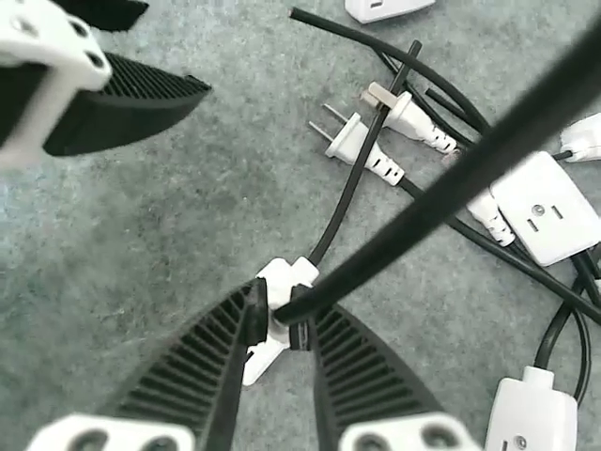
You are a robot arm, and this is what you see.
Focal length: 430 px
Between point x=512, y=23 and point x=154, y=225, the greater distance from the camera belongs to point x=512, y=23.
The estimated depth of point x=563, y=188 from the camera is 0.189 m.
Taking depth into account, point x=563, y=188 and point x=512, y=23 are 0.103 m apart.
